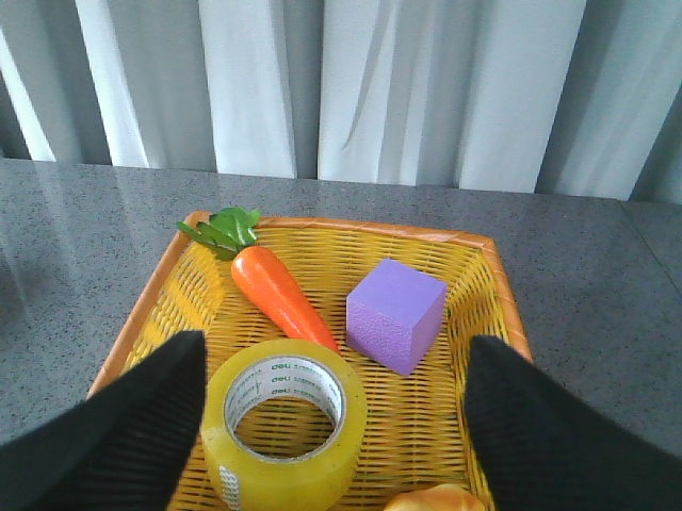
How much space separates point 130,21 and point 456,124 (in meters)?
0.39

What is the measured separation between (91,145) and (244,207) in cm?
24.1

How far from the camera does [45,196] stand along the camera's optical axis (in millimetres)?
620

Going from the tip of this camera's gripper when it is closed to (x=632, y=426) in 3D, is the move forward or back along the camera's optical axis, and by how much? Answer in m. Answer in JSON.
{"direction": "back", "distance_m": 0.047}

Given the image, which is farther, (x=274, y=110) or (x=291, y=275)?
(x=274, y=110)

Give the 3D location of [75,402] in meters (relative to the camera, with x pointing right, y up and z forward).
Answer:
(-0.202, -0.123, 0.408)

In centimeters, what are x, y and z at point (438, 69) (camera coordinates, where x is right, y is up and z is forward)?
(11.4, 19.7, 59.7)

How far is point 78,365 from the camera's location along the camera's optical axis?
1.430 feet

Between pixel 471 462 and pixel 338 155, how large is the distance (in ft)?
1.31

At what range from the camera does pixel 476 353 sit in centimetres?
11.6

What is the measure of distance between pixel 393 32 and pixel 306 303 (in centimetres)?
30.3

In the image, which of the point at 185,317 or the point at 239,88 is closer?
the point at 185,317

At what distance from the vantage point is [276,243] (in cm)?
48.6

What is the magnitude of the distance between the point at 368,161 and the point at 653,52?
32.4cm

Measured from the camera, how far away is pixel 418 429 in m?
0.40

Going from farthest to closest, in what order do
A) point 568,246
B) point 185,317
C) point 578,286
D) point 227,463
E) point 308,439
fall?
point 568,246 > point 578,286 > point 185,317 > point 308,439 > point 227,463

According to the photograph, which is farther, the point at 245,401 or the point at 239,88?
the point at 239,88

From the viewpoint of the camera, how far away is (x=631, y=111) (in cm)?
59.4

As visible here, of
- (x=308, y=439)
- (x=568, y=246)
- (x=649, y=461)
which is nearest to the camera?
(x=649, y=461)

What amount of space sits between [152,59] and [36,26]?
0.421 feet

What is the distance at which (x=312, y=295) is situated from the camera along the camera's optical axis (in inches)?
19.39

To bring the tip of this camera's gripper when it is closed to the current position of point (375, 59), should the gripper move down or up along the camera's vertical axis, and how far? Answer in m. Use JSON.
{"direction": "up", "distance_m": 0.231}

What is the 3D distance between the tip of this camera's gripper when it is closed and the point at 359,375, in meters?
0.33

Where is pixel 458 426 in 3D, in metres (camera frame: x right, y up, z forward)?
(0.091, -0.138, 0.397)

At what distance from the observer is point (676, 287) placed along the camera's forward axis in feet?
1.80

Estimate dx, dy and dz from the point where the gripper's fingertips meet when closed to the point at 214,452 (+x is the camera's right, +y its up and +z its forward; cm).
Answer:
(-7.8, -9.6, 20.5)

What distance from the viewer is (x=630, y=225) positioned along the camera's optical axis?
63.1 cm
